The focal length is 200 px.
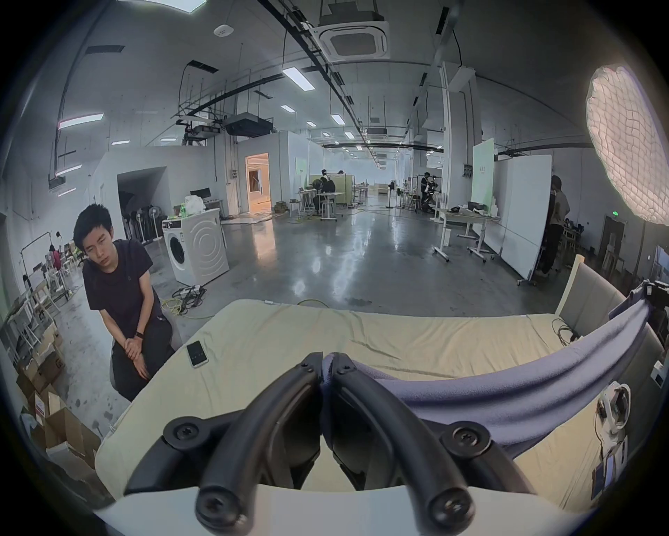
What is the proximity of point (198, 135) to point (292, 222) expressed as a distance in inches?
190.36

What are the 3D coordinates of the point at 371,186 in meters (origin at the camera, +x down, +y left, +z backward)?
(-2.895, -1.302, -6.498)

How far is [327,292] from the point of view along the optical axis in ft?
6.566

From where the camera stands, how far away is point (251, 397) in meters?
0.496

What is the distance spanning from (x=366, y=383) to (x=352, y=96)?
7960 millimetres

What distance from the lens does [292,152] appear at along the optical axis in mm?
6106

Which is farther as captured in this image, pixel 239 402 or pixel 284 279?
pixel 284 279

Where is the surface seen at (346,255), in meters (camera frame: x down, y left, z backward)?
(-0.195, -0.174, -2.954)

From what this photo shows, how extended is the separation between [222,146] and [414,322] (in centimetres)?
789.5

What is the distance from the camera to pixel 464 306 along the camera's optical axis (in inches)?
64.91

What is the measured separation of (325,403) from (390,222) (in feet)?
17.217

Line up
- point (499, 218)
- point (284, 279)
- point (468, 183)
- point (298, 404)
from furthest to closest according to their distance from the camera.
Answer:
1. point (468, 183)
2. point (499, 218)
3. point (284, 279)
4. point (298, 404)

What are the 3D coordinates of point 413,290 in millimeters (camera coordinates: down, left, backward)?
(230, -838, -2001)

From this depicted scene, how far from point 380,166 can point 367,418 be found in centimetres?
725.1

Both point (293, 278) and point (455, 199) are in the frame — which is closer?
point (293, 278)

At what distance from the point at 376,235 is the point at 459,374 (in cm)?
364.5

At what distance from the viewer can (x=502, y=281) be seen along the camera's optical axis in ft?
6.809

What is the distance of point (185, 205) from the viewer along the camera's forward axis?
179.8 centimetres

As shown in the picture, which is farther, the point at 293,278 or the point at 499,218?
the point at 499,218

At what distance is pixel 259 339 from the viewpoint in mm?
747

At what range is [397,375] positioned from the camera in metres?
0.576

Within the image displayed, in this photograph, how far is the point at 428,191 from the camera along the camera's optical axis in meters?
5.875

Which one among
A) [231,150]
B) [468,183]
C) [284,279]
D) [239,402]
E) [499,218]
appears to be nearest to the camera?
[239,402]
